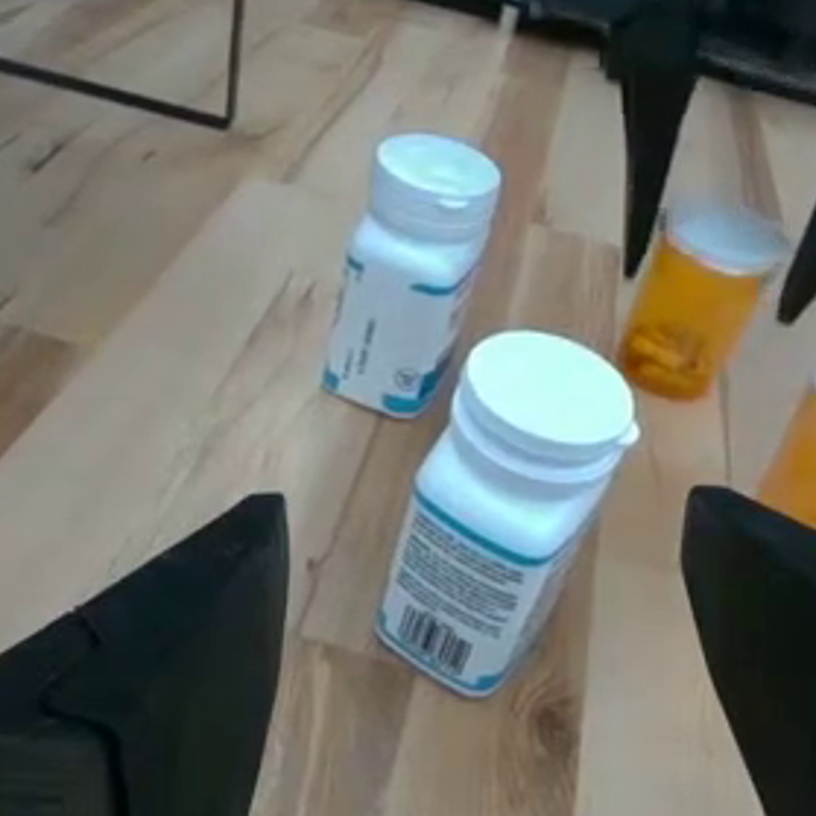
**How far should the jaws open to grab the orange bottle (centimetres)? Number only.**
4.1

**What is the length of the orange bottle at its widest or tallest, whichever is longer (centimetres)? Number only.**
7.8

